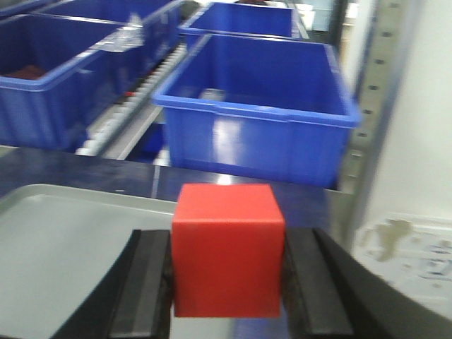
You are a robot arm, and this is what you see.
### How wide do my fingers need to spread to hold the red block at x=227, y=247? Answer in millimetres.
34

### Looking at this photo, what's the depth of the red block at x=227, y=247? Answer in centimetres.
11.2

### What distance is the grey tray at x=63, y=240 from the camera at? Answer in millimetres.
479

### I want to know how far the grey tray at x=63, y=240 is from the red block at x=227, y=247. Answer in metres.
0.436

